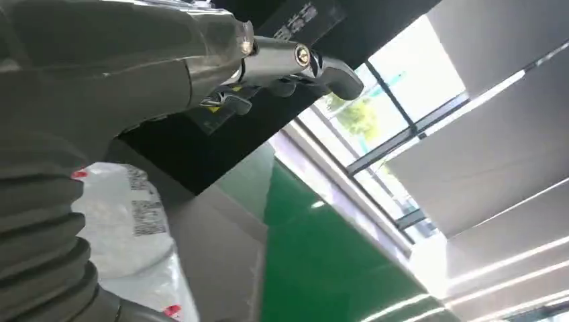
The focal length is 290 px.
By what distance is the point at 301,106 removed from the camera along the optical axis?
36.4 centimetres

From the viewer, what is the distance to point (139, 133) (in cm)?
40.1

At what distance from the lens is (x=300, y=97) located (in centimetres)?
35.6

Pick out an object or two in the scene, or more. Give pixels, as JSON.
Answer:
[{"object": "parcel", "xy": [134, 215]}]
